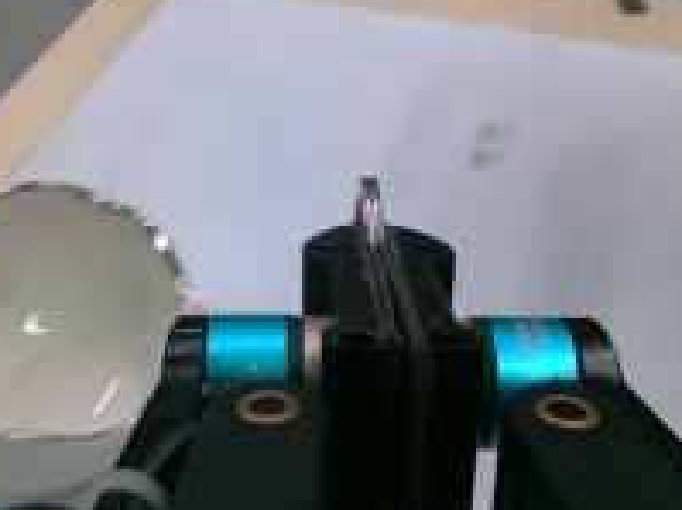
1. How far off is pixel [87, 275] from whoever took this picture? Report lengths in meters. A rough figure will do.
0.35 m.
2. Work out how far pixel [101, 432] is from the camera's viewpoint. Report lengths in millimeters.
281 mm.
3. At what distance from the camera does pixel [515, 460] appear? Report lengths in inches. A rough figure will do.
3 in.
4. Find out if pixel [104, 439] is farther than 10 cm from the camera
Yes.
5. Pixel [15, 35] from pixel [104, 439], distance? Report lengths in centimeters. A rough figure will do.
168 cm.
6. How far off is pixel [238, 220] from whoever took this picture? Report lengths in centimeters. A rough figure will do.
46 cm.
